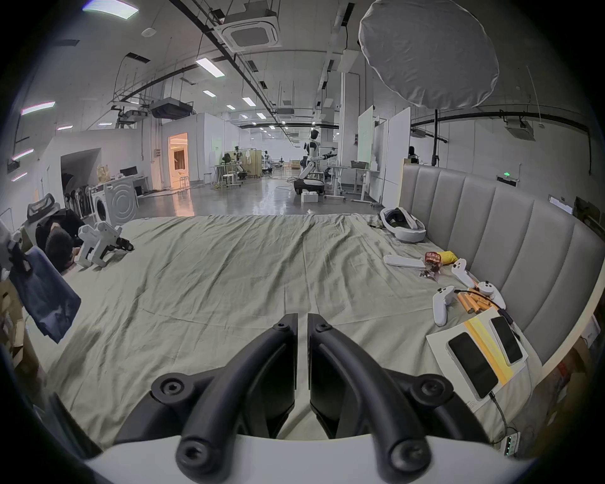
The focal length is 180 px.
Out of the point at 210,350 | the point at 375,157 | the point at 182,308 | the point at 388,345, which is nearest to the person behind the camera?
the point at 210,350

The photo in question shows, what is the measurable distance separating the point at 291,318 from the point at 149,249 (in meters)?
0.795

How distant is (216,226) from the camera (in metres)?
0.829

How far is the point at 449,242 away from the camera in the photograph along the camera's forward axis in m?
0.585

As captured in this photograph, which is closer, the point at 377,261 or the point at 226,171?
the point at 377,261

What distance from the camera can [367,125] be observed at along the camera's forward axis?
10.636 feet

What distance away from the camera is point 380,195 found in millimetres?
3362

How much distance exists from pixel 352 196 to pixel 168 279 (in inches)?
167.78

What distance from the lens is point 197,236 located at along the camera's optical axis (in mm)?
704

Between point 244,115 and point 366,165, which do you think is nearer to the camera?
point 366,165

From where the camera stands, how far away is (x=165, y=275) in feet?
1.449

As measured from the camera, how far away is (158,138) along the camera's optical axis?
4830 mm

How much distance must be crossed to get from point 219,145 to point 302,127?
11.106 ft

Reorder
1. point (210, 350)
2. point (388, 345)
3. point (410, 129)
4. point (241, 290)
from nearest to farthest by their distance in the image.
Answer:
1. point (210, 350)
2. point (388, 345)
3. point (241, 290)
4. point (410, 129)

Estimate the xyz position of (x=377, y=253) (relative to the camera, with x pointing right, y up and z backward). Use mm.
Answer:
(271, -39, -617)

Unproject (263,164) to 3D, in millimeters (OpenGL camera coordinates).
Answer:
(-1497, 3019, -6372)

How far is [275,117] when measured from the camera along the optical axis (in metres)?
6.035

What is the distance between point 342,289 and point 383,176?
11.057ft

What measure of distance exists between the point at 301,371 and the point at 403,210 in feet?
2.696

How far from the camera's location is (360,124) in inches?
143.61

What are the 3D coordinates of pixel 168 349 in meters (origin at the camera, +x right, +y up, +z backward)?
(-0.257, -0.205, -0.239)

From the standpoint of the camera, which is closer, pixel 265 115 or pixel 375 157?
pixel 375 157

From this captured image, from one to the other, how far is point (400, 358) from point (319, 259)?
0.376 meters
